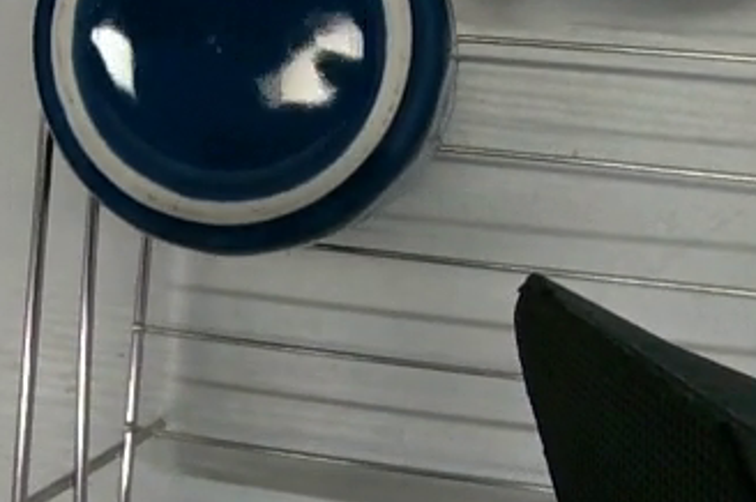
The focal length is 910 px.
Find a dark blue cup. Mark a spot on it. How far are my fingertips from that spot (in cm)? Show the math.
Where the fingertips would meet: at (244, 277), depth ≈ 14.9 cm
Dark blue cup: at (247, 28), depth ≈ 17.2 cm
Forward = object depth - fingertip depth = 17.2 - 14.9 = 2.3 cm
Right of the fingertips ≈ 0.0 cm
Down from the fingertips ≈ -4.4 cm
Distance = √(forward² + right² + down²) = √(2.3² + 0.0² + (-4.4)²) = 5.0 cm
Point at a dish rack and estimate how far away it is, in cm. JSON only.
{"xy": [729, 160], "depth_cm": 25.7}
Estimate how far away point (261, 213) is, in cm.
17.0
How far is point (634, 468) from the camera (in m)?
0.101
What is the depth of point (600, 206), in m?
0.264
